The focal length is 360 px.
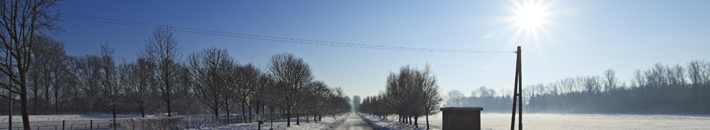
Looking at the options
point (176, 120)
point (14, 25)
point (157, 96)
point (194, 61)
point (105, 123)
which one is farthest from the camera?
point (157, 96)

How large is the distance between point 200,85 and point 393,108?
888 inches

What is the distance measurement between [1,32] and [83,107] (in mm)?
60521

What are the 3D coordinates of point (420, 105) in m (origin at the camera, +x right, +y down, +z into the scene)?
(6.56, 4.02, 35.53)

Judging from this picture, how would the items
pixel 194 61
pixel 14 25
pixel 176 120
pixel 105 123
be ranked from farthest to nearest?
pixel 194 61 → pixel 105 123 → pixel 176 120 → pixel 14 25

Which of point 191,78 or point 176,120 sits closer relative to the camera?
point 176,120

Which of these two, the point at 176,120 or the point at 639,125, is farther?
the point at 639,125

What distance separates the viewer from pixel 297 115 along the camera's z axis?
124 ft

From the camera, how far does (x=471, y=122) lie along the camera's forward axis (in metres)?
23.0

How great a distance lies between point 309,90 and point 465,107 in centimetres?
2117

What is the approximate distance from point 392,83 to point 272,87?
52.9ft

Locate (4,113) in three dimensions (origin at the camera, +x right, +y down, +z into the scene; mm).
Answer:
(-53901, 7525, 54656)

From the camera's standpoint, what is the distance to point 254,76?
46.5 metres

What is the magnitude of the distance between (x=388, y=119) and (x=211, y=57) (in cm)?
4682

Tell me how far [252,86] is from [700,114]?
3746 inches

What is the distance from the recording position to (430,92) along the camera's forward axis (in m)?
36.7

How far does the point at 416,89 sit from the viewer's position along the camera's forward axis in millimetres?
37219

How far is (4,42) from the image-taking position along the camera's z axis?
584 inches

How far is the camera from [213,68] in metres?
36.8

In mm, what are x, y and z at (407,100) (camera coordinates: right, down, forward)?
(5601, 3824, 37875)

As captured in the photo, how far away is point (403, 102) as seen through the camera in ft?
129

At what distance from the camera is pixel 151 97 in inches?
1810
